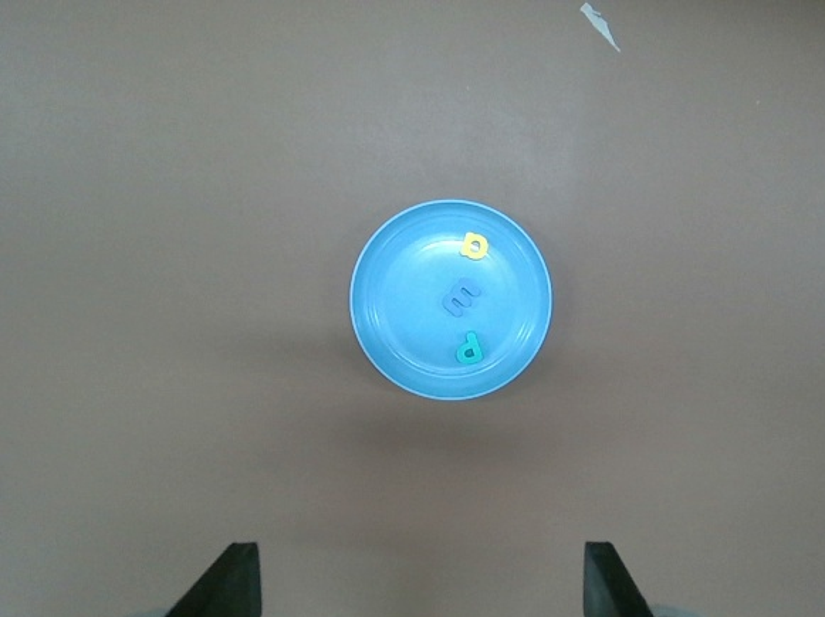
How far is the blue plate at <405, 305> in front of your fingers, counting only the direction they point? Tell me briefly.
0.400 m more.

Which direction, left or right, aligns the end effector with the blue plate at <405, 305>? Tell me briefly.
Looks like left.

Up or down, and how much, to bring the fingers in line with the blue plate at <405, 305> in the wrist camera picture? Tell me briefly.
About 0.069 m up.

